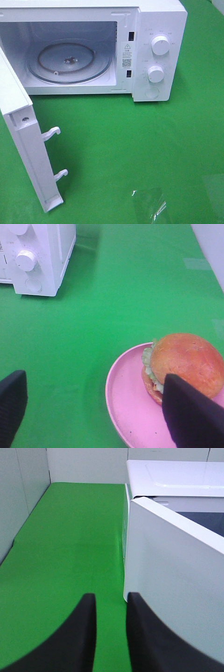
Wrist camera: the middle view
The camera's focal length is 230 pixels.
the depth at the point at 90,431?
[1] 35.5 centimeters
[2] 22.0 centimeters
[1]
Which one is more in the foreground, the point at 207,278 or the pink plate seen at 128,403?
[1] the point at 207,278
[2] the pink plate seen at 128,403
[2]
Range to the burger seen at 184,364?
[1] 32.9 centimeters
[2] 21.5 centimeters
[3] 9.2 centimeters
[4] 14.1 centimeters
[1]
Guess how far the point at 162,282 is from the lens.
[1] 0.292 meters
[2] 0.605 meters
[2]
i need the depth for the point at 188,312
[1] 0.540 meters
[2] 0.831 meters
[1]
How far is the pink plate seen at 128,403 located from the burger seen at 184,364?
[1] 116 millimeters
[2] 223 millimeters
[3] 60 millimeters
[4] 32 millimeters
[1]
